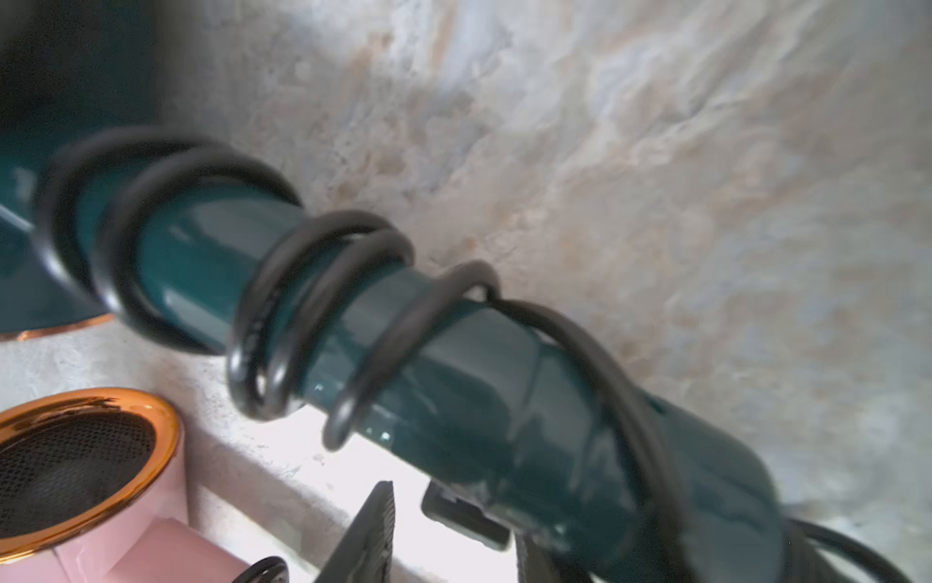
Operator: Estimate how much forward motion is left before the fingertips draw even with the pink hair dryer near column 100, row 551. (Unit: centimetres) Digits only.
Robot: 1.1
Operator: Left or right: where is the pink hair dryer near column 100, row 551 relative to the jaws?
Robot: left
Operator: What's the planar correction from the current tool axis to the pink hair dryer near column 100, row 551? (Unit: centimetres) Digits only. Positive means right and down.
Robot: (-13.9, 4.9)
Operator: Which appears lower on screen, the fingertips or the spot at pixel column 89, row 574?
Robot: the spot at pixel column 89, row 574
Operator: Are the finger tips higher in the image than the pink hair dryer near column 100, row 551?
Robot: yes
